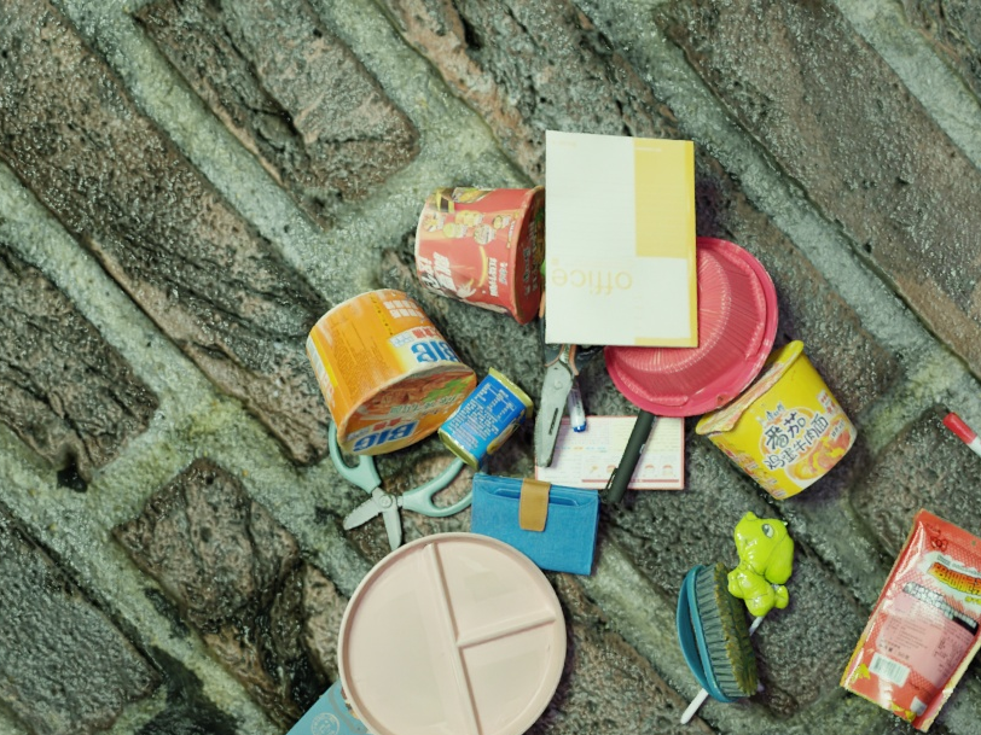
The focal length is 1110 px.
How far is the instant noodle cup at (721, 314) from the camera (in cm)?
110.2
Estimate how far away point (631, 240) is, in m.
1.041
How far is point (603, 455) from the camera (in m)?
1.151
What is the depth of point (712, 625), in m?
1.120
